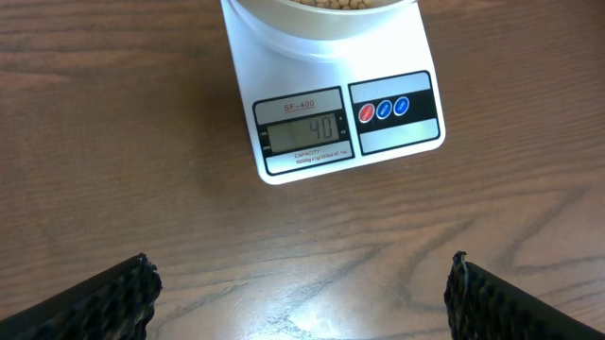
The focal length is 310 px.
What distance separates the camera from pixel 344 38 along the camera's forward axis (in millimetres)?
201

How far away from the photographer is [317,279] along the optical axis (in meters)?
0.237

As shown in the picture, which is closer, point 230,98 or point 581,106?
point 230,98

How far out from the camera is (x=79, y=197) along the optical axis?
0.727 ft

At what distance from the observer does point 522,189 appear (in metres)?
0.263

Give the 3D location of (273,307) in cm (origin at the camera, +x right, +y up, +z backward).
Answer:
(-2.4, -10.4, -23.1)

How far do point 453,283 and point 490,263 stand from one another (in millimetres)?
194

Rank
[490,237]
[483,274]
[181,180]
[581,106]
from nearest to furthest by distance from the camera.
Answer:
[483,274] < [181,180] < [490,237] < [581,106]

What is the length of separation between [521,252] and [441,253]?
72 mm

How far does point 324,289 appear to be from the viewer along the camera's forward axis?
0.775 ft

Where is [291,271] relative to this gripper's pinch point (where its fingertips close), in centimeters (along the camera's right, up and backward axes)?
(-0.9, -4.4, -14.0)

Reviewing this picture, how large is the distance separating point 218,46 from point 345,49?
0.100 metres

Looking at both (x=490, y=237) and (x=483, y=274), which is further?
(x=490, y=237)

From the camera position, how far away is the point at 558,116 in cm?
27.4

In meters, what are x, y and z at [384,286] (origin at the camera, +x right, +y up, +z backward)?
(0.063, -0.092, -0.242)

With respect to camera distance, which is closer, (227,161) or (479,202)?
(227,161)

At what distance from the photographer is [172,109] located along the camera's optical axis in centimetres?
23.5

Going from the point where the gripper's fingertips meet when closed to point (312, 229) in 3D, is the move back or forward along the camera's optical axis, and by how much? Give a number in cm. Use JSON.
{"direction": "forward", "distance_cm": 14.4}

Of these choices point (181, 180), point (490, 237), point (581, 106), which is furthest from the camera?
point (581, 106)

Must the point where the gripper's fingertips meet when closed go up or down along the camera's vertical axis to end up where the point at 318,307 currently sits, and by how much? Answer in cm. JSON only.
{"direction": "down", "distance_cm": 7.1}

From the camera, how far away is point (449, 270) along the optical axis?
9.78 inches

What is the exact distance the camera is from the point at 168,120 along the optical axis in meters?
0.234

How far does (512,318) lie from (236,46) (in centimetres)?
21.7

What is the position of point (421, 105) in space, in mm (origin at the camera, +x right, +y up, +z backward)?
(90, 51, -238)

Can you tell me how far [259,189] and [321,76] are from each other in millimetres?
97

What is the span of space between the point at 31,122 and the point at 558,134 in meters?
0.430

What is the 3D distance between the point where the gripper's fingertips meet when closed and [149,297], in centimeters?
4.8
